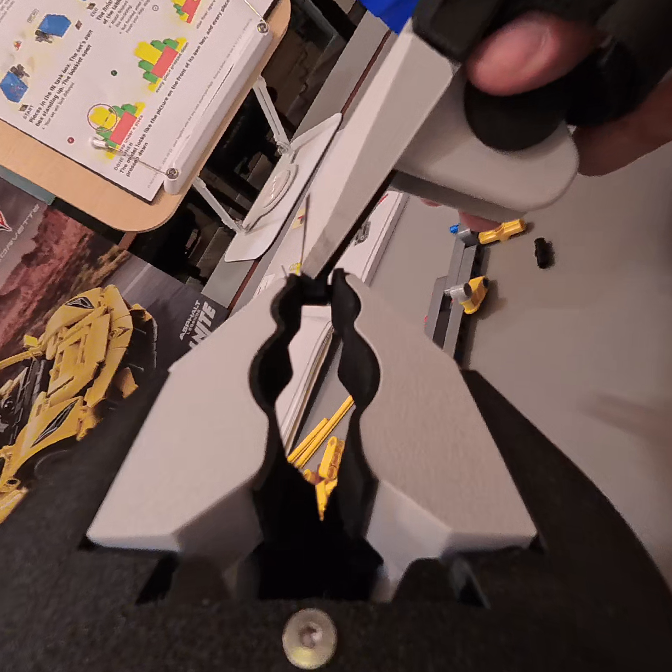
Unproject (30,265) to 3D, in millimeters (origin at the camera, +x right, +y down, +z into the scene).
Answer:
(-290, -67, 403)

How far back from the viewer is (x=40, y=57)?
44.1 cm

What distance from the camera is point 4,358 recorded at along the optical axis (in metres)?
0.383

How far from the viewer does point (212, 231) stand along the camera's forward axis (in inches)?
132.46

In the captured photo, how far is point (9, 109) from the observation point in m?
0.433

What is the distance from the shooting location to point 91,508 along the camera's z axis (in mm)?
66

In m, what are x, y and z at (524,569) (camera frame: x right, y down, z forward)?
(0.025, 0.032, 0.062)

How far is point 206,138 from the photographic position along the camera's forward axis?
1.508 ft

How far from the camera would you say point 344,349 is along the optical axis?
0.107m

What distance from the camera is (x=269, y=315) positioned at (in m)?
0.113

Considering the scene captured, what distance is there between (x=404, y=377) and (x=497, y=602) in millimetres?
45

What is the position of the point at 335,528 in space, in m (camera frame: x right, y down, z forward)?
(-0.001, 0.094, 0.218)

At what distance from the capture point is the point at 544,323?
19.9 cm

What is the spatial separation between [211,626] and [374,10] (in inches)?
22.01
